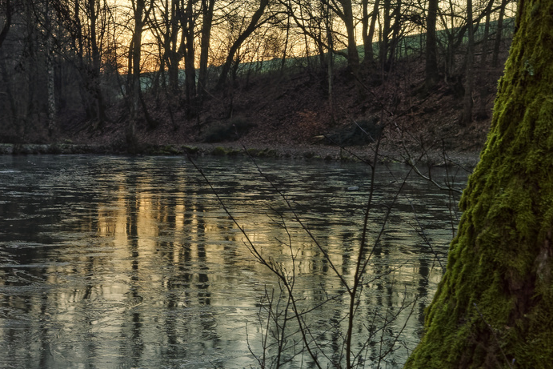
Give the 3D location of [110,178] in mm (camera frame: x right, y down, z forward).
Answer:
(-4706, -177, 21584)

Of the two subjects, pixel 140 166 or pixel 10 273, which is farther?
pixel 140 166

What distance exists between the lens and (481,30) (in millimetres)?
36169

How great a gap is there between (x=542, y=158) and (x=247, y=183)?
1679cm

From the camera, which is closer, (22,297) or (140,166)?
(22,297)

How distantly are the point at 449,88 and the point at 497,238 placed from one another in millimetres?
29591

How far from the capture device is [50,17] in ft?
33.1

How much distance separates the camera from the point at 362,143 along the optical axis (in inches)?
1130

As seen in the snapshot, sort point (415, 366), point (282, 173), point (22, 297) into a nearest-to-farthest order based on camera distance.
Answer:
point (415, 366)
point (22, 297)
point (282, 173)

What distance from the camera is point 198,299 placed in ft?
25.6

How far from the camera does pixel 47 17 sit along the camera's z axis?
393 inches

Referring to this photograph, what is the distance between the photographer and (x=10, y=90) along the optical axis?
41.2m

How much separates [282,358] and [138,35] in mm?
30929

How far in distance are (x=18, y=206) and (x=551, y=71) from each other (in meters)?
13.1

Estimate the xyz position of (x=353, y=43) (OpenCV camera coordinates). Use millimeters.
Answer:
(2916, -5432, 30329)

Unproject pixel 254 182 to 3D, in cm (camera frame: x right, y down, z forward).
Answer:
(-59, -4, 2015)

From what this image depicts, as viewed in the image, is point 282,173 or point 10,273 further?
point 282,173

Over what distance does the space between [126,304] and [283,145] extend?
1006 inches

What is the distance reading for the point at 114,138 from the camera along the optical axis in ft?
130

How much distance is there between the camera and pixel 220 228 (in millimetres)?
12685

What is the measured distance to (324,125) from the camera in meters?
33.9

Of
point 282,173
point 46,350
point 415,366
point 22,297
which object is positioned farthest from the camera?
point 282,173

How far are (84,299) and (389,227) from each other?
6125mm
